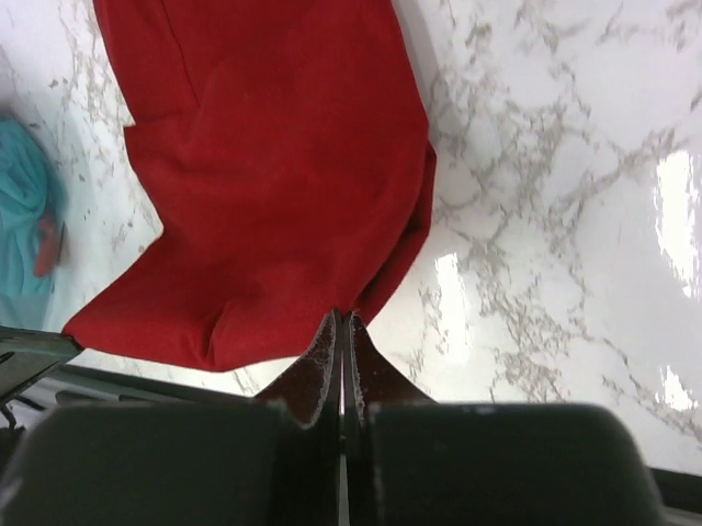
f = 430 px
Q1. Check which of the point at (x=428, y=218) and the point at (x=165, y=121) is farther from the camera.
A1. the point at (x=165, y=121)

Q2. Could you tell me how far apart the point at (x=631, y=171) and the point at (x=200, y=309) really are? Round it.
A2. 0.24 m

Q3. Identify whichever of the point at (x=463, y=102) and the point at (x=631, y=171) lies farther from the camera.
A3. the point at (x=463, y=102)

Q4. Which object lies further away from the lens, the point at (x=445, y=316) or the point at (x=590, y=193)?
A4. the point at (x=445, y=316)

